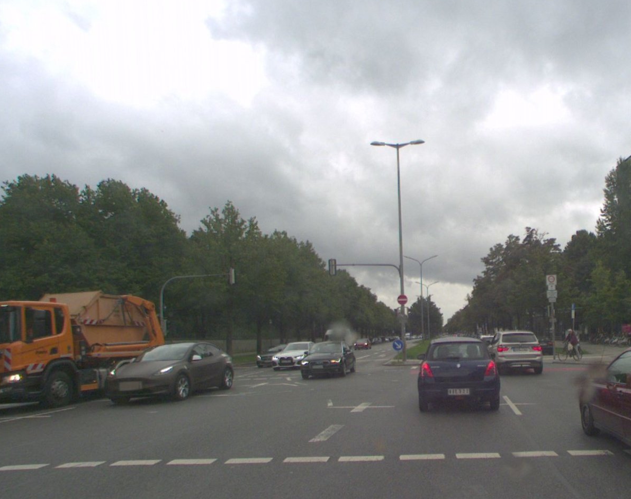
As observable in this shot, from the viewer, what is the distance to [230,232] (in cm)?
4596

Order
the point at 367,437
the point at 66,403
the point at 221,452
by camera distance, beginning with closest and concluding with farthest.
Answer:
1. the point at 221,452
2. the point at 367,437
3. the point at 66,403

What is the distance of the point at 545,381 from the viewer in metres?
14.6

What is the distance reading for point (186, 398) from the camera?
49.6 feet

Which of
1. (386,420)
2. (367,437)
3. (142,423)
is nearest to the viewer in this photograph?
(367,437)

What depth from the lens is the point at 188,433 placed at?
29.2 ft

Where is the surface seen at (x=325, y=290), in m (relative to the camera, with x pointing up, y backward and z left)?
(-5.42, -70.12, -1.77)

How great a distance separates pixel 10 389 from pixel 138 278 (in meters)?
28.6

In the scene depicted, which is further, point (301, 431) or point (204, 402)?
point (204, 402)

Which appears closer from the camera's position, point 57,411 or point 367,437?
point 367,437

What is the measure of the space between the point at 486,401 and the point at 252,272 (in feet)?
117

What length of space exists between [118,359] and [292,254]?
38181 mm

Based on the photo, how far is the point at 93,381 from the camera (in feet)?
56.7

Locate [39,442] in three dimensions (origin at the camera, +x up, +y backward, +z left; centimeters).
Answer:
(-318, -934, 437)

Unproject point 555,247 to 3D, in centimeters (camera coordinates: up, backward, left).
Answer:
(49, -4507, -2244)

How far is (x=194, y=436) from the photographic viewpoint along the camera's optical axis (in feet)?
28.0

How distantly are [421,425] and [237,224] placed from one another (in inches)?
1492

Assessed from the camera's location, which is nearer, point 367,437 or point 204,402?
point 367,437

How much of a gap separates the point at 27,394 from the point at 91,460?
28.7ft

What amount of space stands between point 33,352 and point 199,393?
14.4ft

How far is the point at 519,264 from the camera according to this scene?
4800cm

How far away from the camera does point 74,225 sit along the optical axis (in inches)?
1622

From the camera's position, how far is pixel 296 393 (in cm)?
1462
